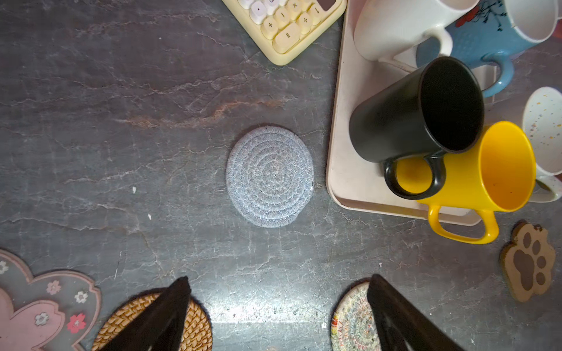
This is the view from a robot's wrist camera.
Operator: Which way is the tray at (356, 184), left or right of the gripper jaws?
Robot: Right.
Operator: In order to align with the woven tan coaster at (198, 334), should the arm translate left or right?
Robot: Left.
Operator: Need the left-right offset of the grey coaster at (270, 172) wrt the fingertips.
Robot: Left 0.008 m.
Operator: Up or down, going by the wrist camera, to point the end effector at the woven tan coaster at (198, 334)?
Robot: Down.
Operator: Give the along-axis distance from the fingertip plane to the woven tan coaster at (198, 334).
Robot: 0.052 m.
